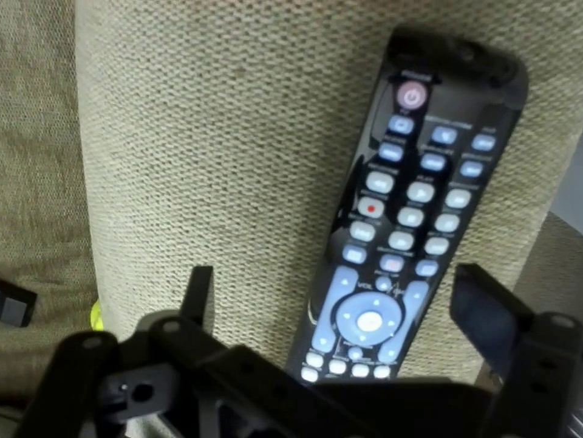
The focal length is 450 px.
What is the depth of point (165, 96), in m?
0.19
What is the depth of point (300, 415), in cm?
7.7
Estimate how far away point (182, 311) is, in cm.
12.5
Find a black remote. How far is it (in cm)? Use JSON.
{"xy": [450, 96], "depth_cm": 14.6}
